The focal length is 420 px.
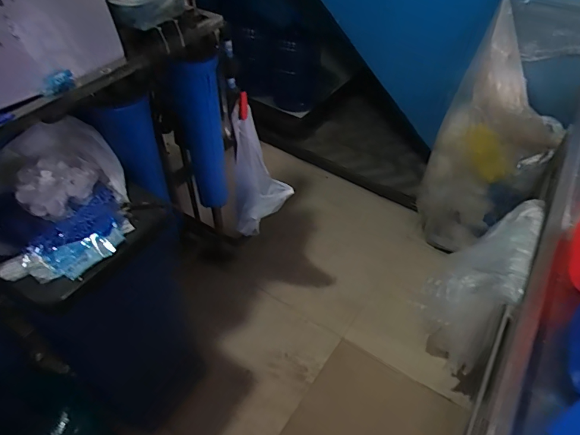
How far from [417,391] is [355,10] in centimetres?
149.7

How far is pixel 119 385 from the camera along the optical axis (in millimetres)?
1165

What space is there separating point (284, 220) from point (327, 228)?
22.9cm

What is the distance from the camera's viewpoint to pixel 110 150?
963 millimetres

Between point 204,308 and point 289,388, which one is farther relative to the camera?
point 204,308

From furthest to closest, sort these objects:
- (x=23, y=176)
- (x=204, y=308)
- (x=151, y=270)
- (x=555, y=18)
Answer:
(x=204, y=308), (x=151, y=270), (x=555, y=18), (x=23, y=176)

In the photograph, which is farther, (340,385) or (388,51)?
(388,51)

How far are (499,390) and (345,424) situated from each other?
1.005m

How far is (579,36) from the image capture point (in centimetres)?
131.4

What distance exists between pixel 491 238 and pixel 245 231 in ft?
2.626

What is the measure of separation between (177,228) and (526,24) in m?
1.415

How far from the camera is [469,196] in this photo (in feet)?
5.123

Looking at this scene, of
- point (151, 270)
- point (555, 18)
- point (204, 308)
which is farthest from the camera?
point (204, 308)

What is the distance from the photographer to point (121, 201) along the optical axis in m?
0.941

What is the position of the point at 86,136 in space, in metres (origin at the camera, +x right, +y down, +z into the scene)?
(-0.443, -0.177, 0.920)

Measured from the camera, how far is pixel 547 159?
1.348 m

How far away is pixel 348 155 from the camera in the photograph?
91.81 inches

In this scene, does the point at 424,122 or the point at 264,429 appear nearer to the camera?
the point at 264,429

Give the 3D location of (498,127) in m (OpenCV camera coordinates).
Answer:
(0.682, -0.294, 1.379)

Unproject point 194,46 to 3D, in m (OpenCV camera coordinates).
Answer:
(-0.233, -0.415, 1.023)

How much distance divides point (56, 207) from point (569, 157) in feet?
3.603

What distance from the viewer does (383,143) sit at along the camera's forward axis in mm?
2314

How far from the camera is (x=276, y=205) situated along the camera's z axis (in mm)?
1338
